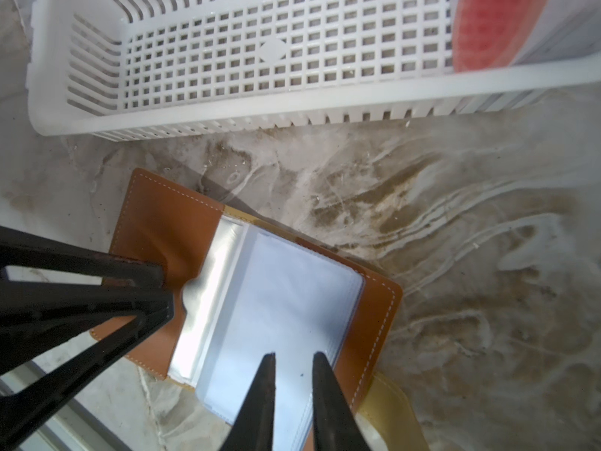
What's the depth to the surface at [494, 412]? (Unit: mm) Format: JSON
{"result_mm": 112}
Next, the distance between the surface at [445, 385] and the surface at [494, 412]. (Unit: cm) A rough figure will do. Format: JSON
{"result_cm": 2}
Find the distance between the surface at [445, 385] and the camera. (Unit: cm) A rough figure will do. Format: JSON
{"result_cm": 12}
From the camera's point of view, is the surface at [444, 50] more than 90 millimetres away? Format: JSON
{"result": true}
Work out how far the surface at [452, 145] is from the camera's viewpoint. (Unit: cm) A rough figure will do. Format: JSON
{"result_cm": 12}
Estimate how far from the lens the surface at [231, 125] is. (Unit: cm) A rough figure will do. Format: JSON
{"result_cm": 13}
